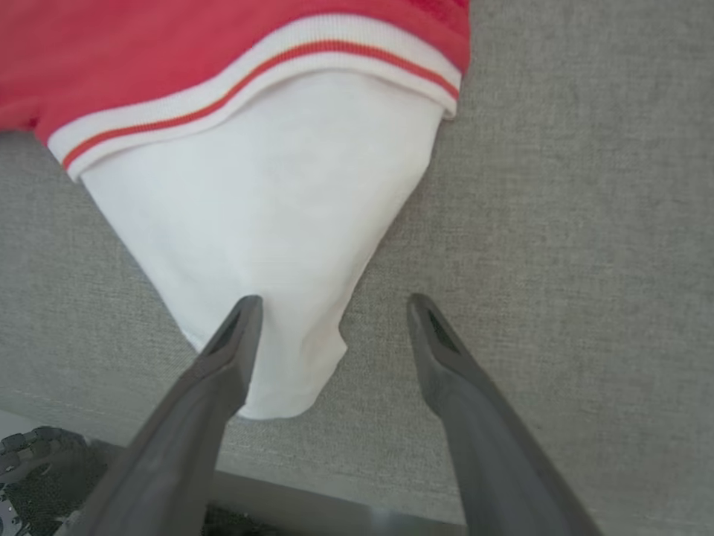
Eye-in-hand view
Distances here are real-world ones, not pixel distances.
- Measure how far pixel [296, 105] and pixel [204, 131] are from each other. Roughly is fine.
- 3 cm.
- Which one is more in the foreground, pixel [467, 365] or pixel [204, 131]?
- Pixel [467, 365].
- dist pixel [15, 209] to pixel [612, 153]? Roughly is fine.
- 23 cm.
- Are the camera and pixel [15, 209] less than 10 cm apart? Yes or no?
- No.
